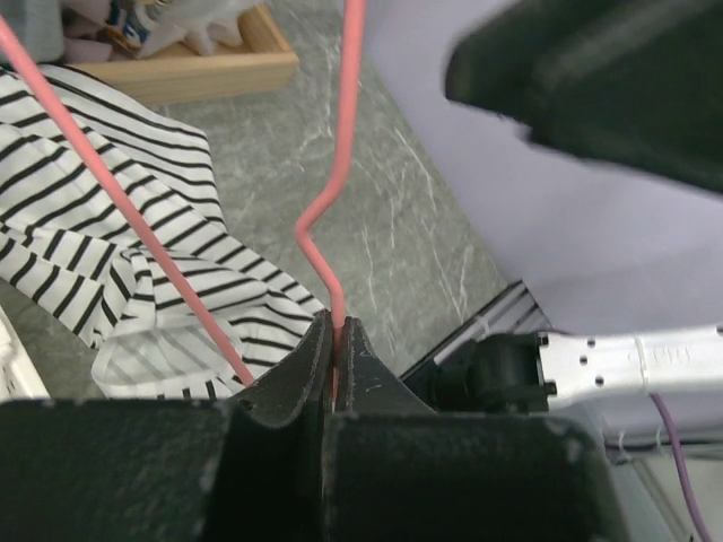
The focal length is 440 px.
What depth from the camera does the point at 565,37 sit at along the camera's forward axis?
0.096 meters

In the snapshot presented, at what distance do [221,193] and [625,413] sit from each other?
67.7 cm

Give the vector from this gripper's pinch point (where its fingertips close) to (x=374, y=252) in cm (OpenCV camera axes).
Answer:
(2.5, -4.5, 42.3)

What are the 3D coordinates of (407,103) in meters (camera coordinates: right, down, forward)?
(0.081, -0.293, 0.757)

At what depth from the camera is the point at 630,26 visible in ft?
0.210

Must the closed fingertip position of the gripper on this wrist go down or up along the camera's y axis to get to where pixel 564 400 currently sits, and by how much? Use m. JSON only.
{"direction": "down", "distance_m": 0.098}

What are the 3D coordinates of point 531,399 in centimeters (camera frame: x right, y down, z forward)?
(15.9, 11.6, 40.9)

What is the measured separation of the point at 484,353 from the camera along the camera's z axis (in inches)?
17.56

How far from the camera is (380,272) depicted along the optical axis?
0.563 meters

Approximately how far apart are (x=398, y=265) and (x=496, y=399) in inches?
8.92

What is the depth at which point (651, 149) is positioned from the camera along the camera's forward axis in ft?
0.237

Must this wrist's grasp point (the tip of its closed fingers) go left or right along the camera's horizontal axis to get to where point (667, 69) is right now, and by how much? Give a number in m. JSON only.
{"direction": "right", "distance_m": 0.052}

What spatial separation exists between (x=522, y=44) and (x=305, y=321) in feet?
1.112

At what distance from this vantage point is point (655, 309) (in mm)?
618

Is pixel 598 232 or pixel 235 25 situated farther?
pixel 598 232

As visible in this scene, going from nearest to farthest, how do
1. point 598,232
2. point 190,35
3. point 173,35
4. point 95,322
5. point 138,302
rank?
point 138,302 → point 95,322 → point 173,35 → point 190,35 → point 598,232

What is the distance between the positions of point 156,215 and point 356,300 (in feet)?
0.788

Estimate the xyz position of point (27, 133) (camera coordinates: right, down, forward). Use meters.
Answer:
(-0.257, -0.108, 0.338)

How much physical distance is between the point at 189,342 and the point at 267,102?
0.342m

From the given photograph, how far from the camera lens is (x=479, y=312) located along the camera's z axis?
25.52 inches

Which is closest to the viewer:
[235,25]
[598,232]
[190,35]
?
[190,35]

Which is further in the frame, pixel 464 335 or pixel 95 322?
pixel 464 335

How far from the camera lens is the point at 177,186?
0.424 metres

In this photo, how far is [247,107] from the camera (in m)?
0.546

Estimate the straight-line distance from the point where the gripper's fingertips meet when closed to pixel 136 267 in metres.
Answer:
0.236

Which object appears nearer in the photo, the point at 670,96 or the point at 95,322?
the point at 670,96

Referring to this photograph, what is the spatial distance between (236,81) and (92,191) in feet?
0.771
